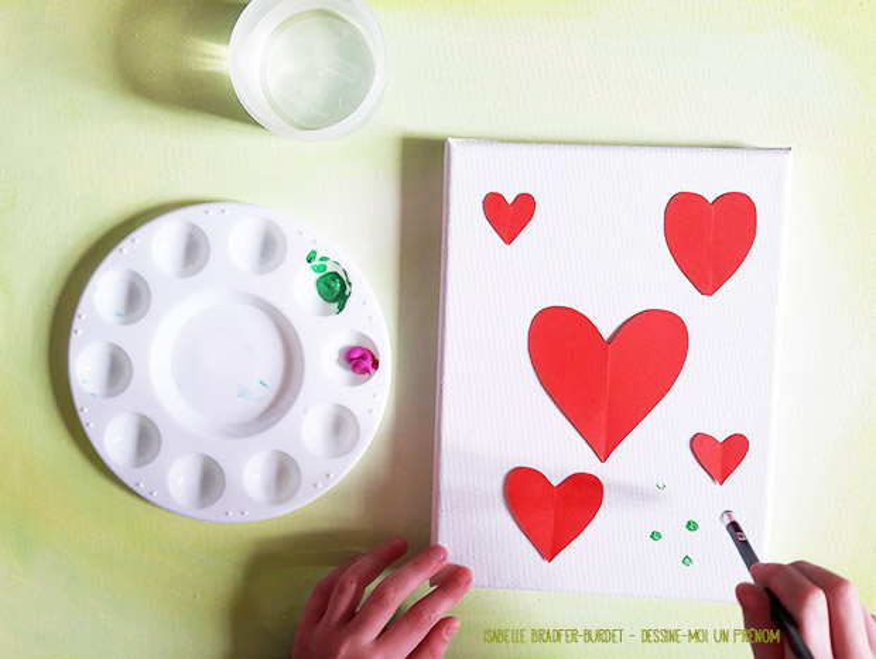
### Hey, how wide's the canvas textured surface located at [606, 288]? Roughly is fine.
17 centimeters.

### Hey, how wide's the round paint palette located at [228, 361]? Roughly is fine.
17 centimeters.

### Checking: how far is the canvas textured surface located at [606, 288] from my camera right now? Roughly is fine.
55 centimeters.

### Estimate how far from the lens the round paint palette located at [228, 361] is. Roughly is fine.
56 centimeters.

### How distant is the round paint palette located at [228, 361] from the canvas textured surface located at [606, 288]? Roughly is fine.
20 centimeters.

